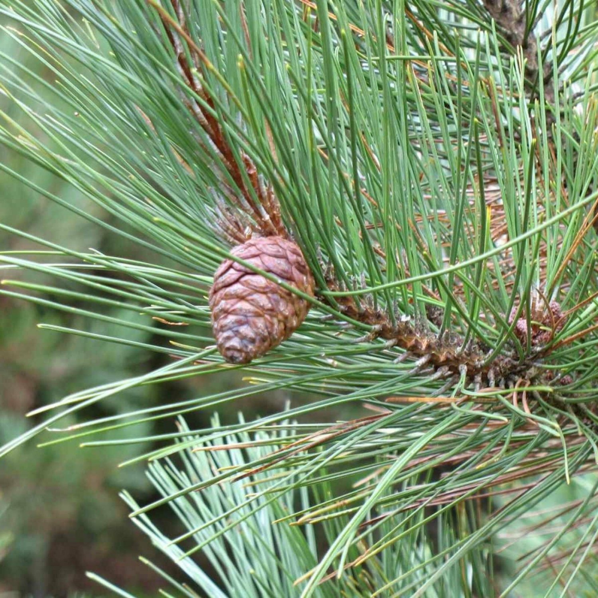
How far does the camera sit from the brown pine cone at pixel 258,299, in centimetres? Around 44.9 cm.
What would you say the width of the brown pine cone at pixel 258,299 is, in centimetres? Around 3.9 cm.
